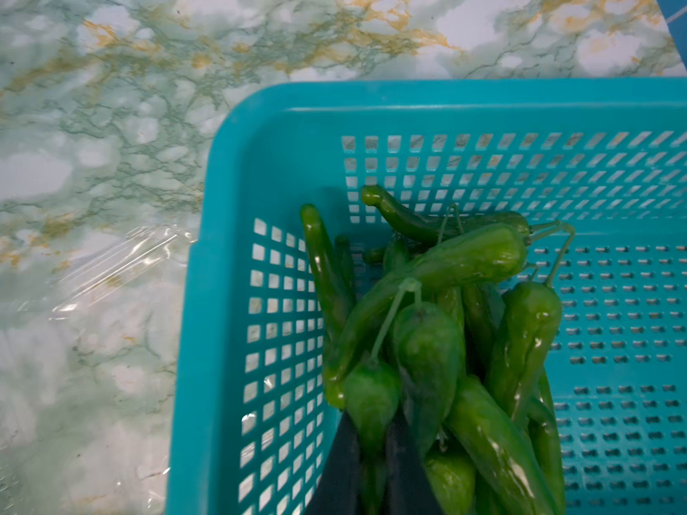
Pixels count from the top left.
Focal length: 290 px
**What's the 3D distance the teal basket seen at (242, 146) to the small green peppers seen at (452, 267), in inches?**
3.8 inches

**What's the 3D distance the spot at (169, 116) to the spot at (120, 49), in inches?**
3.0 inches

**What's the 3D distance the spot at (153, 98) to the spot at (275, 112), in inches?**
7.5 inches

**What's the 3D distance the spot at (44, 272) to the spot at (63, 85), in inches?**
5.7 inches

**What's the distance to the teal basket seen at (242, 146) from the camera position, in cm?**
11.9 centimetres

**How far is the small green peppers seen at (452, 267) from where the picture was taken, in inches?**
4.7 inches

